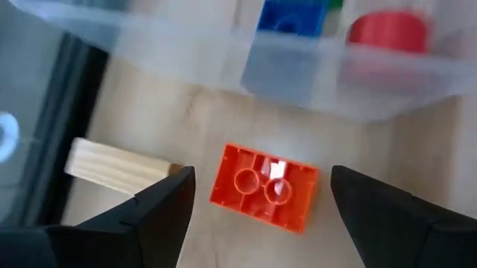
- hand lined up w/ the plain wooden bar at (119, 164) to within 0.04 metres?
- No
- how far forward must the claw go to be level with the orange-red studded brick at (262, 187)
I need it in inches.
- Roughly 0.4 inches
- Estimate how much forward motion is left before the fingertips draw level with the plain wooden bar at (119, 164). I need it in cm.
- Roughly 4.1 centimetres
